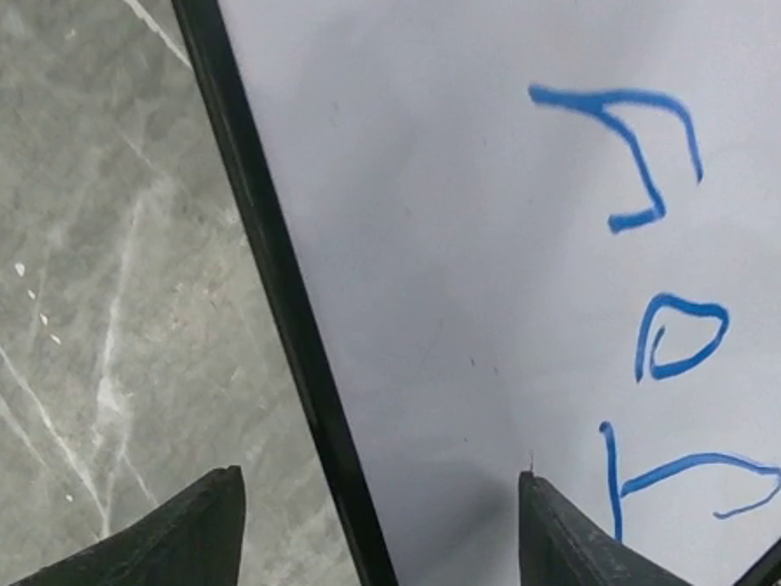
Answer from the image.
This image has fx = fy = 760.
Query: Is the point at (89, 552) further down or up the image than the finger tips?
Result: The point at (89, 552) is further down in the image.
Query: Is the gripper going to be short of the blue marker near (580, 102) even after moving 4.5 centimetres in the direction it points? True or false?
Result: True
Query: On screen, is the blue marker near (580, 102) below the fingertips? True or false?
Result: False.
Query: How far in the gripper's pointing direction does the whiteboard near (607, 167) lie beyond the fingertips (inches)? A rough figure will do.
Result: Something like 3 inches.
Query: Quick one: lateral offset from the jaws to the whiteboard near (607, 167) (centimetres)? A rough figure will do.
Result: From here, 5 centimetres to the right.
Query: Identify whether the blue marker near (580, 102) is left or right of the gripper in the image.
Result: Going by the photo, right.
